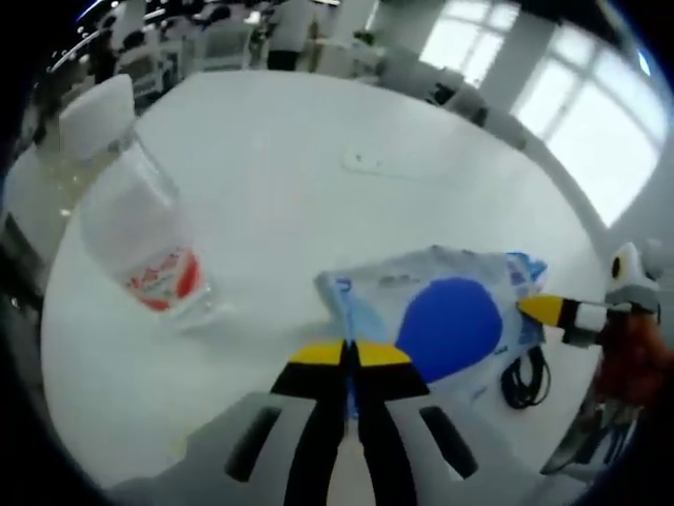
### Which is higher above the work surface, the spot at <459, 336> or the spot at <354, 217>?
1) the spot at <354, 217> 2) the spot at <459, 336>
2

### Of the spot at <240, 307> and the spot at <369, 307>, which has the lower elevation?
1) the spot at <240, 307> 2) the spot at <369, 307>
1

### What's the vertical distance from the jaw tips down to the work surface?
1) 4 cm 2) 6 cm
2

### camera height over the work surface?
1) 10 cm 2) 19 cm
2

